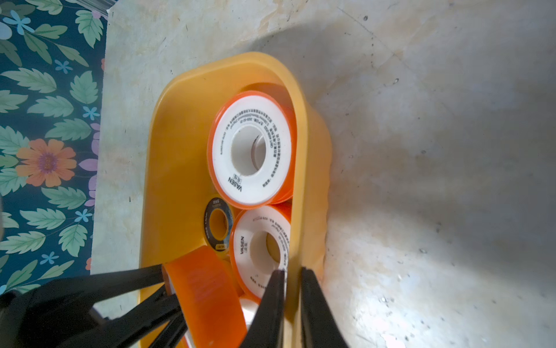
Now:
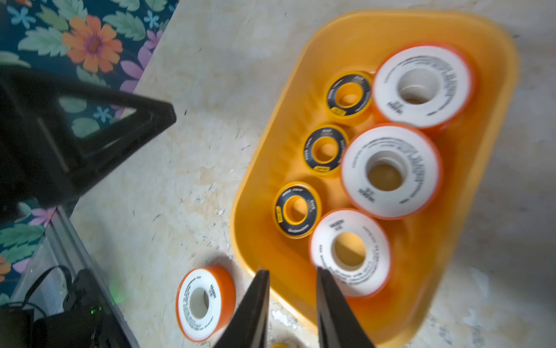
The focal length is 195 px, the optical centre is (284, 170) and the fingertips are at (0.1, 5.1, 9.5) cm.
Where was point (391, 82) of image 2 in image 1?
[225, 151]
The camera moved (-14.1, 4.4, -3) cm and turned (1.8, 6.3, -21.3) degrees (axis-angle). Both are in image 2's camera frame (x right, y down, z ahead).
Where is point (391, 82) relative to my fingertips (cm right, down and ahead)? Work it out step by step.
In image 1: (225, 151)
Lens distortion: small
Corrected for the turn = (225, 151) rotated by (-1.8, -6.3, 21.3) degrees = (212, 132)
Disparity in x = 212 - 391 = -179 px
Pixels from centre = 212 - 284 = -72 px
Depth = (focal length × move right - pixels from centre × move ahead) / disparity = (195 × (-14.1) - (-72) × (-3)) / (-179) = (-2749.5 - 216) / (-179) = -2965.5 / (-179) = 16.6 cm
Right of the camera ≈ 9.1 cm
Down from the camera ≈ -7.0 cm
From the fingertips = (right, down, depth) - fingertips = (9.1, -7.0, 16.6) - (0.1, 5.1, 9.5) = (9.0, -12.1, 7.1) cm
Between the fingers? no
